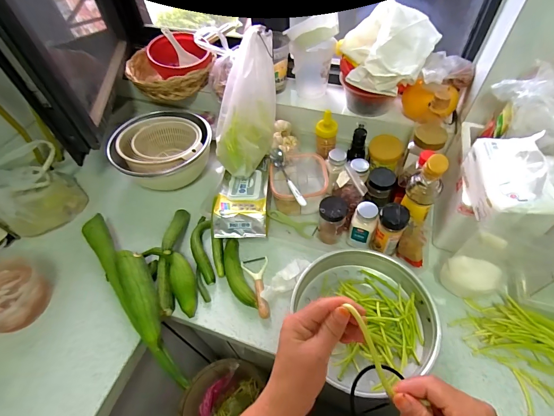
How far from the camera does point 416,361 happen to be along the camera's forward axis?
0.55 meters

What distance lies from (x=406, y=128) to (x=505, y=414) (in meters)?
0.62

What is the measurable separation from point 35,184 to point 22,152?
0.11m

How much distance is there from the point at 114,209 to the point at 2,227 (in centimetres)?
24.2

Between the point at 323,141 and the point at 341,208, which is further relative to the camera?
the point at 323,141

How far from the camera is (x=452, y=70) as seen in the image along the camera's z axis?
2.310 ft

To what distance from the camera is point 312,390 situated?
0.28 m

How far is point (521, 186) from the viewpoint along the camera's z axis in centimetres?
46.9

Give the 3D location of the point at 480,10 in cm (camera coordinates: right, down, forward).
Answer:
(46.1, -44.7, 69.0)

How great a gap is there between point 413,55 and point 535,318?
0.58 metres

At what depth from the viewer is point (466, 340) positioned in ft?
1.86

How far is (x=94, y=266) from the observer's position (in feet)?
2.31

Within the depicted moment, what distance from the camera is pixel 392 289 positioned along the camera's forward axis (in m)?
0.63

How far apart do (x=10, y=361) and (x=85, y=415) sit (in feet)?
0.74

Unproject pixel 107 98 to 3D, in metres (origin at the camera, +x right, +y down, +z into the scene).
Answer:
(-0.451, -0.291, 0.809)

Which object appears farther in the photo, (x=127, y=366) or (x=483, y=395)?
(x=127, y=366)

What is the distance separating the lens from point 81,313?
645mm

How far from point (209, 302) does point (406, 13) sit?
2.540 ft

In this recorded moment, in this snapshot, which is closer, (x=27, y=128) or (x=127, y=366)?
(x=127, y=366)

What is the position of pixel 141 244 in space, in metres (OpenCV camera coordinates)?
(-0.335, 0.090, 0.756)

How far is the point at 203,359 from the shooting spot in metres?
1.04
